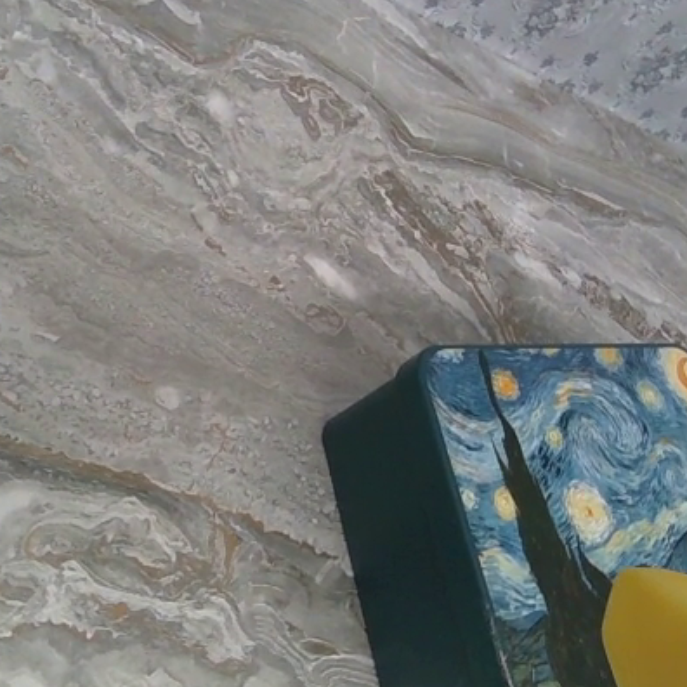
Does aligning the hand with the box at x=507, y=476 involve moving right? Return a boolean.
true
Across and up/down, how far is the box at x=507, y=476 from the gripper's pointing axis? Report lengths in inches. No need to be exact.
right: 3 in and down: 3 in
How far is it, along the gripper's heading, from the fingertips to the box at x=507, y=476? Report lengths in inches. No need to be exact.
5 in
